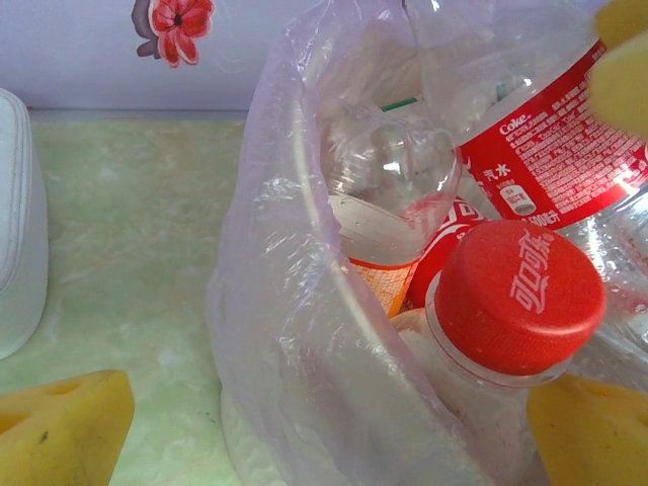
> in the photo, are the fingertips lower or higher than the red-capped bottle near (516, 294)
Lower.
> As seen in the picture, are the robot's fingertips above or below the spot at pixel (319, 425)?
Above.
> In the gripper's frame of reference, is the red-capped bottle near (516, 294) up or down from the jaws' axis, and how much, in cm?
Up: 2.8 cm.
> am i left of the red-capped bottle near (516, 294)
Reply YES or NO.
YES.
